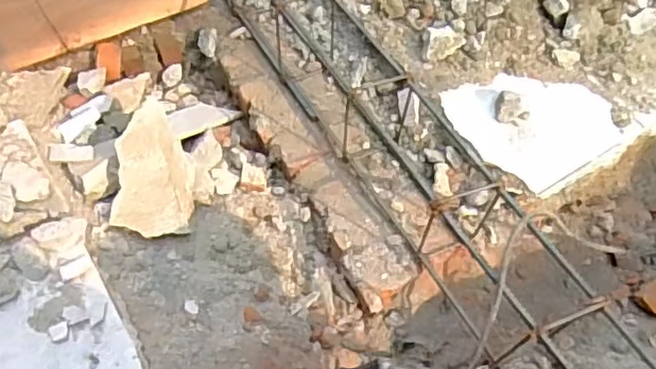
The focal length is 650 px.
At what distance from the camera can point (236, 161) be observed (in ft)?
3.580

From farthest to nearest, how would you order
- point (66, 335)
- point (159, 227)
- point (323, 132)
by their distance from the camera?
point (323, 132) > point (159, 227) > point (66, 335)

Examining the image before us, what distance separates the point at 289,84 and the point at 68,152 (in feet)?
1.241

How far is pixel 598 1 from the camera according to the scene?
1.069 metres

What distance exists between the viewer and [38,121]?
106.6cm

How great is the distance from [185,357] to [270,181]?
335 mm

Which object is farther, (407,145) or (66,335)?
(407,145)

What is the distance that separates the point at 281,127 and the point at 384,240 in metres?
0.267

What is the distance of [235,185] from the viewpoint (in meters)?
1.067

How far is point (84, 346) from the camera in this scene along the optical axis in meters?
0.825

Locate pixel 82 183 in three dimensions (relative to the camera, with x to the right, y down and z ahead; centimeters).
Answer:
(-37.7, -0.1, 99.4)

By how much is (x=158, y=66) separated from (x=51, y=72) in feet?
0.635

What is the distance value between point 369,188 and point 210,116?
1.076 ft

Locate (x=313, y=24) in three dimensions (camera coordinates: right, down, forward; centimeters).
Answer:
(-2.6, -29.4, 119.2)

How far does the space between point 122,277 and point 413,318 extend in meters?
0.434

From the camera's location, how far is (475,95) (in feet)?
3.382

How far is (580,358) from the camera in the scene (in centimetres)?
87.5

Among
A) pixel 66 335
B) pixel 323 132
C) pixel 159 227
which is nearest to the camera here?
pixel 66 335

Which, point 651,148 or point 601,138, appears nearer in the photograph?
point 601,138

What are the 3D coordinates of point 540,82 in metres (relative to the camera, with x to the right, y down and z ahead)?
(0.344, -0.166, 1.047)

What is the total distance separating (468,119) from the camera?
1.013 m

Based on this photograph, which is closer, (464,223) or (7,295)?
(7,295)

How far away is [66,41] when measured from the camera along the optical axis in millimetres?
1160
